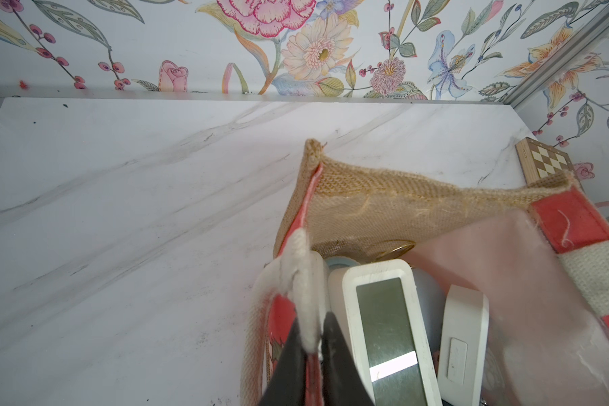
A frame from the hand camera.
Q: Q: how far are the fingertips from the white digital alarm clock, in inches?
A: 4.2 inches.
